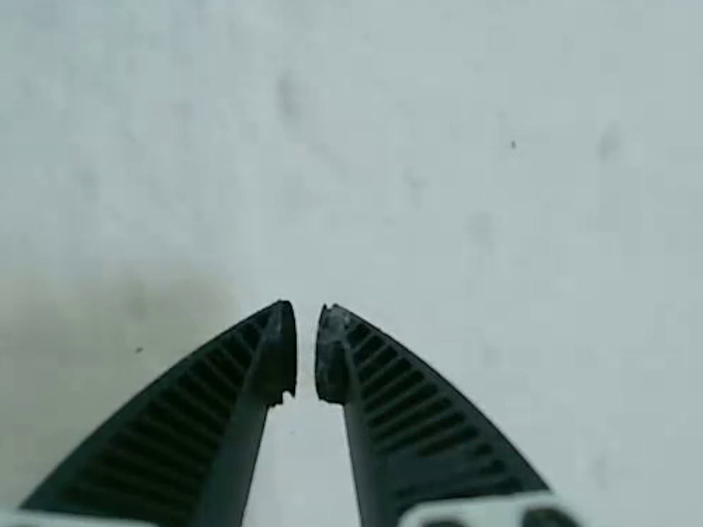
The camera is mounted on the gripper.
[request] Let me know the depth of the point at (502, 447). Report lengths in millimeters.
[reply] Estimated at 92 mm.
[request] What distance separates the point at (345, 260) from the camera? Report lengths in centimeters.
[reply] It's 16.0 cm away.
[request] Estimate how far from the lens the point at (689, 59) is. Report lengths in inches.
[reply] About 8.4 in from the camera.
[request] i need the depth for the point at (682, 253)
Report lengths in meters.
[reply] It's 0.201 m away.
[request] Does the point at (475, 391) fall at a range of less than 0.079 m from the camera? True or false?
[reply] False
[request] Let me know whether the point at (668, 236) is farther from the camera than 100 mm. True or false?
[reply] True
